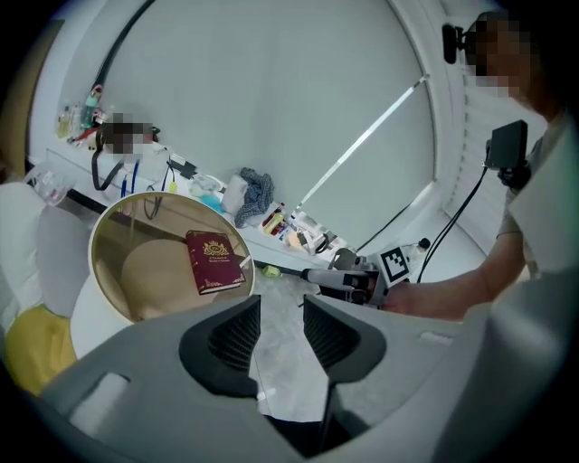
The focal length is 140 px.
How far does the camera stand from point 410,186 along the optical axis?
62.38 inches

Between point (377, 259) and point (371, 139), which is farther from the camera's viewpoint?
point (371, 139)

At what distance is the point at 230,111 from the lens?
595mm

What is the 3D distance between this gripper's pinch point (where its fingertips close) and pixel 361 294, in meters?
0.168

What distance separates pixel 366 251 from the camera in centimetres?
228.5

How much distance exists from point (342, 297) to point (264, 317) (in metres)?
0.946

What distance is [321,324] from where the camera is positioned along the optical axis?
0.282ft

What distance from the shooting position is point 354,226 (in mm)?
1756

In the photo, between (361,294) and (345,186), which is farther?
(345,186)

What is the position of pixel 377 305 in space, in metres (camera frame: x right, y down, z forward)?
(0.148, 0.126, 0.190)

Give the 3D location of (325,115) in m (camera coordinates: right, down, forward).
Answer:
(0.241, -0.775, 0.743)

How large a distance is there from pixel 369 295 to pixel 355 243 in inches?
84.78

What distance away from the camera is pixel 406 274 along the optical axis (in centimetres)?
19.1

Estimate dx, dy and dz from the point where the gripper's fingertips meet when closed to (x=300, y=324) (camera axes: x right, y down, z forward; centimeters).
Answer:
(9.8, 82.0, 100.8)

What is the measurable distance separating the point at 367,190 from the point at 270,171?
109.4 cm

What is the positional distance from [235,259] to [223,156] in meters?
0.665

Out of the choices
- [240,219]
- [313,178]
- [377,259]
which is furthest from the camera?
[313,178]

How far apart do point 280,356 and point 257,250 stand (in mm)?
837

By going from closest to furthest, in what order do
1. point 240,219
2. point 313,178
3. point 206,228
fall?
point 206,228
point 240,219
point 313,178

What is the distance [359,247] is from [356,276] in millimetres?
2396

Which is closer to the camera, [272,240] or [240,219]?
[240,219]

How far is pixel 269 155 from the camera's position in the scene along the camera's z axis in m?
0.833

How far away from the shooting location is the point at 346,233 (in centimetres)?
180.8

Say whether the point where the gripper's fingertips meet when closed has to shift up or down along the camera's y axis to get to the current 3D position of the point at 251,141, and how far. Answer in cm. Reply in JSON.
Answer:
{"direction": "up", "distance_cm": 60.3}

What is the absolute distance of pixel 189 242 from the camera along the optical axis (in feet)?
1.322

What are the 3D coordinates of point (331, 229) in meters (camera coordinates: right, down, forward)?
(0.513, -0.013, 1.620)

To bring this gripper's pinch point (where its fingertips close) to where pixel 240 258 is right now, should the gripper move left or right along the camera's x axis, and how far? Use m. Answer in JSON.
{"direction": "left", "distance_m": 0.238}
